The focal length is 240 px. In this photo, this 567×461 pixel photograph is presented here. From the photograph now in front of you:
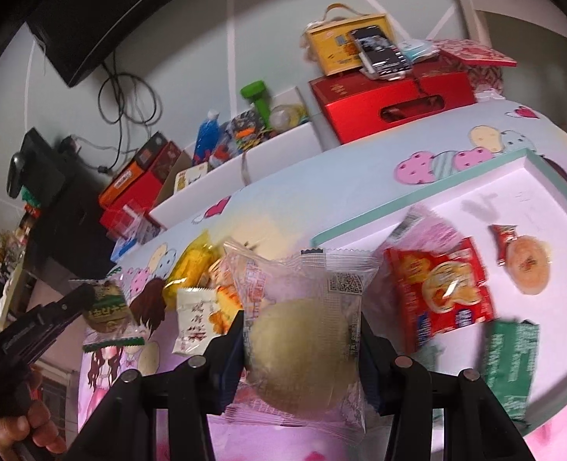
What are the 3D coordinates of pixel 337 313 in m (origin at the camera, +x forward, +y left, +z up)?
(0.098, -0.024, -0.036)

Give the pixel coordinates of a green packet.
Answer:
(509, 367)

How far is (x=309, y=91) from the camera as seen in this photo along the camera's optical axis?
597 millimetres

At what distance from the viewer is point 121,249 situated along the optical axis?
0.570m

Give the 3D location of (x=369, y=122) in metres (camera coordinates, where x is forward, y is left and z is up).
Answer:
(0.397, -0.158, 0.206)

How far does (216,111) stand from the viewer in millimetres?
588

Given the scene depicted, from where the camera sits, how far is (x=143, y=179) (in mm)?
568

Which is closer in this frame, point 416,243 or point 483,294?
point 483,294

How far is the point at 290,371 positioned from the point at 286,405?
1.6 centimetres

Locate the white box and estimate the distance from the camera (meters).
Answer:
(486, 196), 0.183 meters

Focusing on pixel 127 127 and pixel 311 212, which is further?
pixel 127 127

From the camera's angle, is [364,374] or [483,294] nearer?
[364,374]

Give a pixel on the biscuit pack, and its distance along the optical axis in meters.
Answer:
(107, 305), 0.152 meters

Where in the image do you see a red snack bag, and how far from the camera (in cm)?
(439,293), 12.7 cm

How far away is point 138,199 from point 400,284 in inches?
27.40

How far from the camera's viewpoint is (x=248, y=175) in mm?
444

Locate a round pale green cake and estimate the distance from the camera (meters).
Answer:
[301, 352], 0.089 meters

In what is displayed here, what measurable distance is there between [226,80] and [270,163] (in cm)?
37.1

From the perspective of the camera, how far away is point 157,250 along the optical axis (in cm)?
44.1

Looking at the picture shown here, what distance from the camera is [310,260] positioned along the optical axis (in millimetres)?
118

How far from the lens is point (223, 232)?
36.1 centimetres

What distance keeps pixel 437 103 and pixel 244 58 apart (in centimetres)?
49.7
